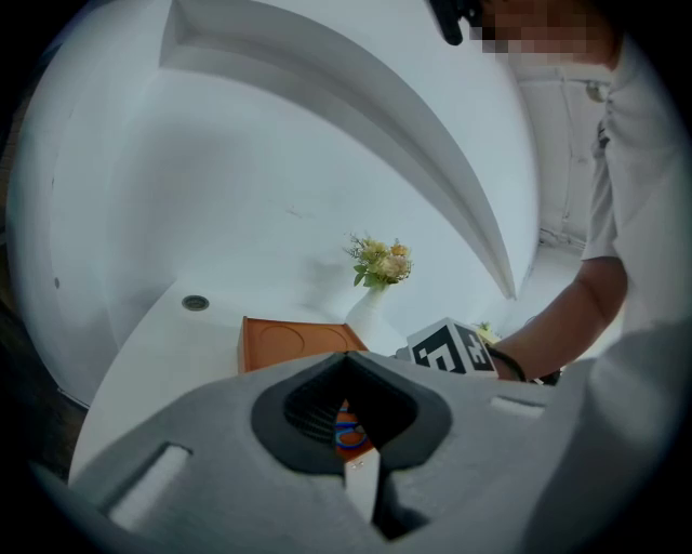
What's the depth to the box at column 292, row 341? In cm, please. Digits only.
28.9
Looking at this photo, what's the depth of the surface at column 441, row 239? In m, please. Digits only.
0.765
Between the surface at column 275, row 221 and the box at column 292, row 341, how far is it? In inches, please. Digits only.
12.8
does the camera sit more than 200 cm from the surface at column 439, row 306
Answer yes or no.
No
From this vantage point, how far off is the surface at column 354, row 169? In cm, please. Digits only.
45.8
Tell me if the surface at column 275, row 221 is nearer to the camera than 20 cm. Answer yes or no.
No
